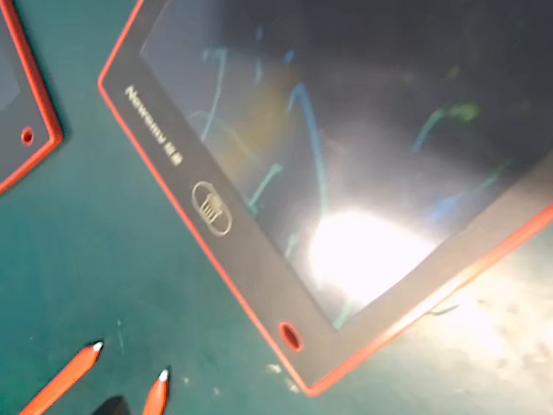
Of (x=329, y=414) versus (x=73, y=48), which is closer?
(x=329, y=414)

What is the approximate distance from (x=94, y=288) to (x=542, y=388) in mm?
199

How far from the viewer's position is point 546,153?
0.387ft

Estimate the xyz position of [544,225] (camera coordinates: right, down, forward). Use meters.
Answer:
(0.070, 0.004, 0.123)

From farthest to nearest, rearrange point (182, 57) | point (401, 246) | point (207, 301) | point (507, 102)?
point (207, 301) → point (182, 57) → point (401, 246) → point (507, 102)

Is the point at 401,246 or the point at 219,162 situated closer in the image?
the point at 401,246

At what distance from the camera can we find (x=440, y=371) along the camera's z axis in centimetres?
15.4

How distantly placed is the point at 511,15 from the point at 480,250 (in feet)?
0.195

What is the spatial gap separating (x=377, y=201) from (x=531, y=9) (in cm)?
6.6

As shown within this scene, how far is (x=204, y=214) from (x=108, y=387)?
0.119m

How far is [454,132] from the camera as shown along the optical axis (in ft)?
0.430

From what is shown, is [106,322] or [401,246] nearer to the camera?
[401,246]

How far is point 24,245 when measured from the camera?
28.4 cm

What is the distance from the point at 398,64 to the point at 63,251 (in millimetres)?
195

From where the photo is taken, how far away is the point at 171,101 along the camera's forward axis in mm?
193

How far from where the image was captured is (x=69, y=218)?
254 mm

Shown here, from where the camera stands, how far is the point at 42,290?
28.4 cm

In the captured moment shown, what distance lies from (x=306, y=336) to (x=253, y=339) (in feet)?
0.084

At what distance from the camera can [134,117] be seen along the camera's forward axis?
20.8 centimetres

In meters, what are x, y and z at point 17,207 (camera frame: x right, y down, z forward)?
(-0.131, -0.002, 0.278)

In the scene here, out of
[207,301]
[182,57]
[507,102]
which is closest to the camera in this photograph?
[507,102]

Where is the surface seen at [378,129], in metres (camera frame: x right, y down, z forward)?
(0.031, -0.022, 0.144)

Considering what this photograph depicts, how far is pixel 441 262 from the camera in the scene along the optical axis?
0.143 meters
